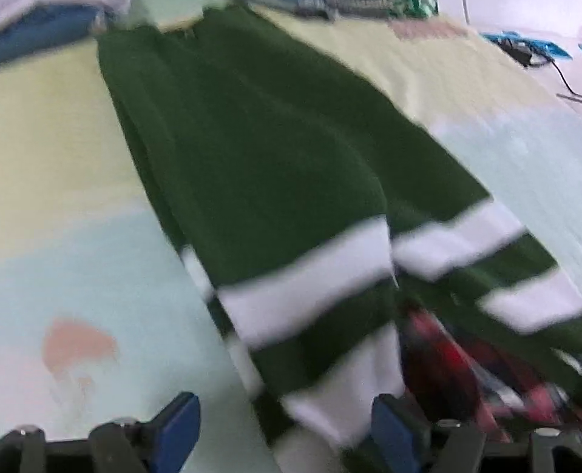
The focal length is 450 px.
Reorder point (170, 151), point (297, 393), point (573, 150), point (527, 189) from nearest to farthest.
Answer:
point (297, 393)
point (170, 151)
point (527, 189)
point (573, 150)

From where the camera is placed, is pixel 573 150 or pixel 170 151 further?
pixel 573 150

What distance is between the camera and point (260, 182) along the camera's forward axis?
0.27 metres

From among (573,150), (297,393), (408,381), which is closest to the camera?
(297,393)

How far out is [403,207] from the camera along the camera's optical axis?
27.2cm

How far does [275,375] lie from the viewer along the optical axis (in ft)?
0.62

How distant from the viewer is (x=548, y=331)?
0.22 meters

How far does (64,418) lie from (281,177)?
180mm

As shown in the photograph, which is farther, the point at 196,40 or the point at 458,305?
the point at 196,40

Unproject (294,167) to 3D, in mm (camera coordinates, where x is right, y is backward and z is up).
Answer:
(2, -276, 43)

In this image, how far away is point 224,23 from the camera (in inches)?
17.13

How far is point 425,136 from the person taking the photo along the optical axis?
0.31 m

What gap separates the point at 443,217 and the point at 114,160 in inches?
9.11

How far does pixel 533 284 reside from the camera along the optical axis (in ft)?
0.79

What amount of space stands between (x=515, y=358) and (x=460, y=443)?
0.540ft

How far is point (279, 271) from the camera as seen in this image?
0.746 ft

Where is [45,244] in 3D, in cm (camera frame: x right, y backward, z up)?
(-15.5, -25.8, -0.1)

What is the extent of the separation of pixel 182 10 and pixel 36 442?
1.857 feet

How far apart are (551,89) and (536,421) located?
2.685ft

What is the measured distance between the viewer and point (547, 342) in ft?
0.73

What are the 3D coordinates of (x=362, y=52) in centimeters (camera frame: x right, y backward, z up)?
(7.6, -45.9, 20.1)

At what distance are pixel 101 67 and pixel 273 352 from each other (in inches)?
12.54
